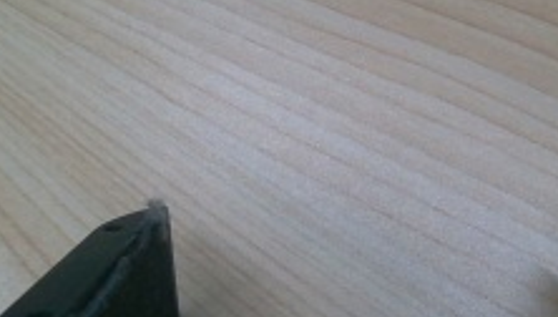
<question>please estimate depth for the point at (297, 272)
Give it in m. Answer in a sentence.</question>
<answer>The point at (297, 272) lies at roughly 0.111 m from the camera.</answer>
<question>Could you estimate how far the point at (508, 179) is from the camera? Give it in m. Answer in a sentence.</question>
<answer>The z-distance from the camera to the point at (508, 179) is 0.118 m.</answer>
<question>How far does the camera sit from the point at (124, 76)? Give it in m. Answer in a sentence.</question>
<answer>The camera sees the point at (124, 76) at a depth of 0.144 m.</answer>
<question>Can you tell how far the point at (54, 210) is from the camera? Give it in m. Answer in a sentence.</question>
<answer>Relative to the camera, the point at (54, 210) sits at a depth of 0.124 m.</answer>
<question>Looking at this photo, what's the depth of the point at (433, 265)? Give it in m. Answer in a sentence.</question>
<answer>The camera sees the point at (433, 265) at a depth of 0.109 m.</answer>
